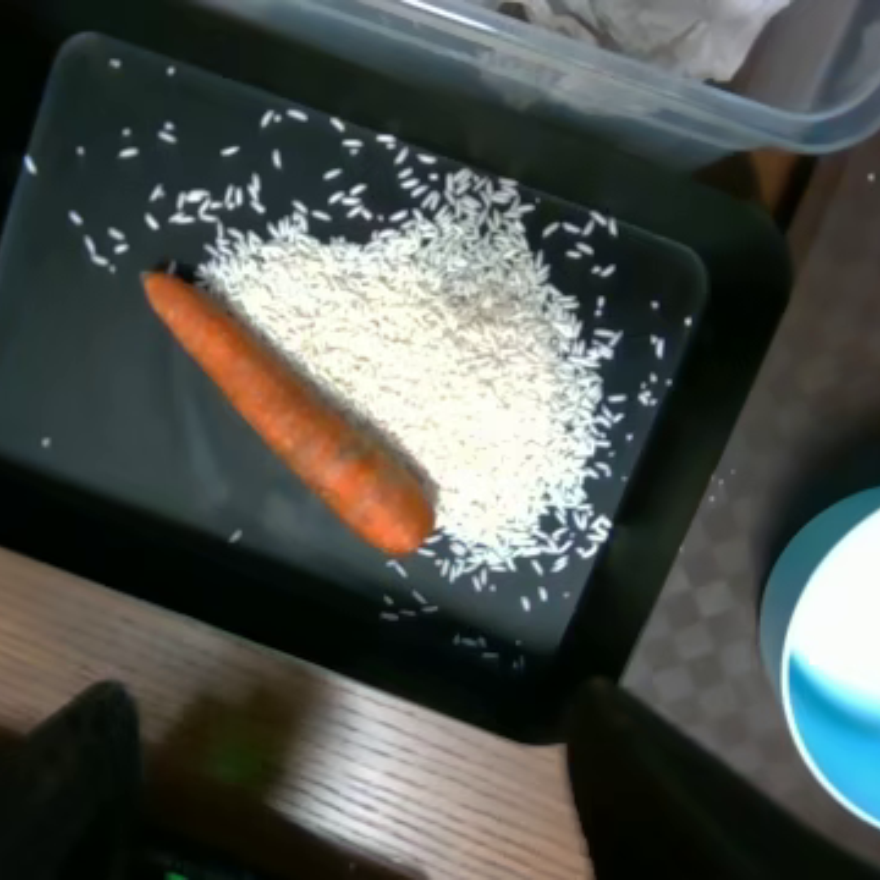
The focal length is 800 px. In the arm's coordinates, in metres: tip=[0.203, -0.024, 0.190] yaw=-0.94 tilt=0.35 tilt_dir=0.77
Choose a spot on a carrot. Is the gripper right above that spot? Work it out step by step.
Carrot: pixel (348, 468)
Where the gripper would land: (368, 487)
Gap right in the picture: about -0.007 m
Gap up in the picture: about 0.006 m
Picture right, in the arm's axes = (cos(yaw), sin(yaw)) = (cos(-0.94), sin(-0.94)) = (0.590, -0.808)
Picture up, in the arm's axes = (-sin(yaw), cos(yaw)) = (0.808, 0.590)
Move = gap right * picture right + gap up * picture up = -0.007 * (0.590, -0.808) + 0.006 * (0.808, 0.590) = (0.001, 0.009) m
Target = tip + move = (0.203, -0.024) + (0.001, 0.009) = (0.204, -0.015) m
Length of the move = sqrt(0.001^2 + 0.009^2) = 0.009 m
Lined up (within 0.02 m)? 0.009 < 0.02, so yes
